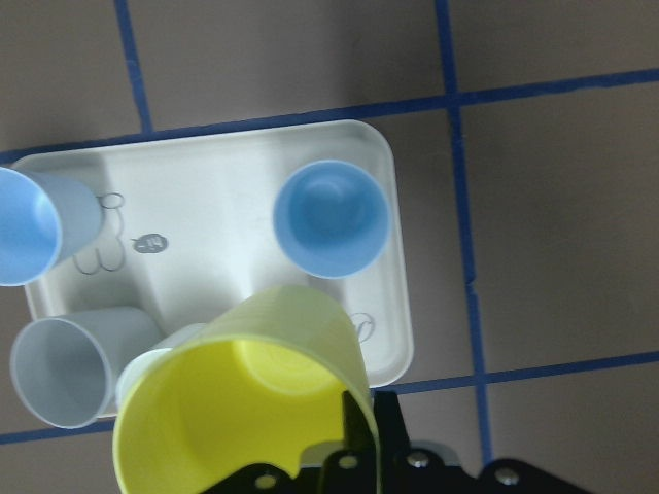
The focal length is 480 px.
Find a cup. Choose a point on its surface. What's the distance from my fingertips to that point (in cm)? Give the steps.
Where the fingertips would meet: pixel (369, 420), depth ~ 16.0 cm
Cup: pixel (67, 362), depth ~ 35.1 cm
Ahead = object depth - fingertip depth = 35.1 - 16.0 = 19.1 cm
Right of the fingertips ~ -20.8 cm
Down from the fingertips ~ 2.6 cm
Total distance = sqrt(ahead**2 + right**2 + down**2) = sqrt(19.1**2 + (-20.8)**2 + 2.6**2) = 28.4 cm
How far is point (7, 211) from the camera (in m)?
0.350
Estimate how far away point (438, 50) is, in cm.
36.9
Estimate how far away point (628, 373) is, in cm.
42.2
